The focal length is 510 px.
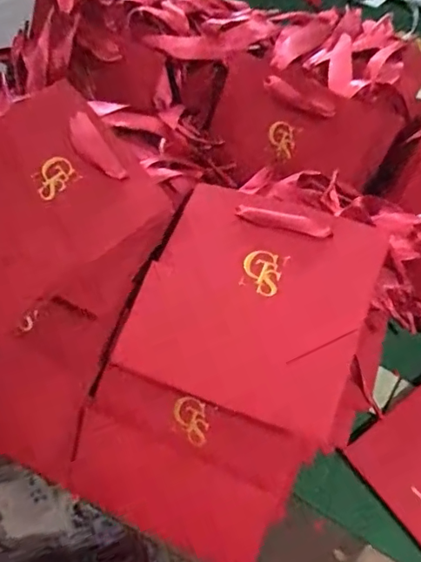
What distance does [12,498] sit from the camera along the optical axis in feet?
1.410

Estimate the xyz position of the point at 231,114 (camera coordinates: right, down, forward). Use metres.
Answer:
(0.020, -0.146, 0.451)

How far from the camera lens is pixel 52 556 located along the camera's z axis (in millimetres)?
418

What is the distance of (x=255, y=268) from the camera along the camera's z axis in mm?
330

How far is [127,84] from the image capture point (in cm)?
44.9

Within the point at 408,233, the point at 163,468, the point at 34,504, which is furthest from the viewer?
the point at 34,504

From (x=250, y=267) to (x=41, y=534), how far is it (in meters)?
0.284

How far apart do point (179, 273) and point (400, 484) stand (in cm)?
21.2

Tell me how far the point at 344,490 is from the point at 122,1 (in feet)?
1.403

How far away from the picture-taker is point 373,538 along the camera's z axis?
0.341 m

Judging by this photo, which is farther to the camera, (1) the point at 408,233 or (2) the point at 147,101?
(2) the point at 147,101

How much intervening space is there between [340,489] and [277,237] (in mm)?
184

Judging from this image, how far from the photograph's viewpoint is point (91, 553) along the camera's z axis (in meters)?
0.419

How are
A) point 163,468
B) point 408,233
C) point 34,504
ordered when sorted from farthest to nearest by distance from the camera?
point 34,504 > point 408,233 > point 163,468

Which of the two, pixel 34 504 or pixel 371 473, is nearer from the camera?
pixel 371 473

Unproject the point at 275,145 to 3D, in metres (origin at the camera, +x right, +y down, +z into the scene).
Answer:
(0.057, -0.117, 0.443)

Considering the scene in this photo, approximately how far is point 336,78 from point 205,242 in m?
0.200

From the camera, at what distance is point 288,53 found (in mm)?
432

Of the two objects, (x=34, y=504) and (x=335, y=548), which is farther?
(x=34, y=504)

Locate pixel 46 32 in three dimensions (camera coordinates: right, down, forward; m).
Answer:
(-0.142, -0.216, 0.458)

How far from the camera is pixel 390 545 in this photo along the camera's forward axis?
0.337 metres

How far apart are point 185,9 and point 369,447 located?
407 mm

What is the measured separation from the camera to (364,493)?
350 mm
